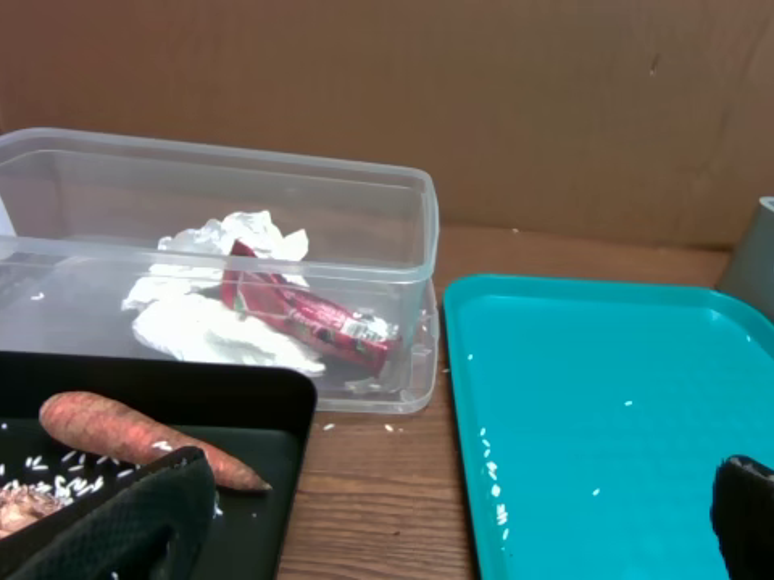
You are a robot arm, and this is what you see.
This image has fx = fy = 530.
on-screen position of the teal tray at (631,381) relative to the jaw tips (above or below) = above
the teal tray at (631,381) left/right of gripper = right
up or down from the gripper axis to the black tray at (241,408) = down
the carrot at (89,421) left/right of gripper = left
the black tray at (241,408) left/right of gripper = left
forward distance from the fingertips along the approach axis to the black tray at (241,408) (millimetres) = 172
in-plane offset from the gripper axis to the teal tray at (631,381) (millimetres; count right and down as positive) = [126, 164]
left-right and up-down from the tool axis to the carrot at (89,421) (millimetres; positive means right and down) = [-194, 106]
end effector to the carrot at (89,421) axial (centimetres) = 14.0
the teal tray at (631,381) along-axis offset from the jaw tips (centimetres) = 25.7
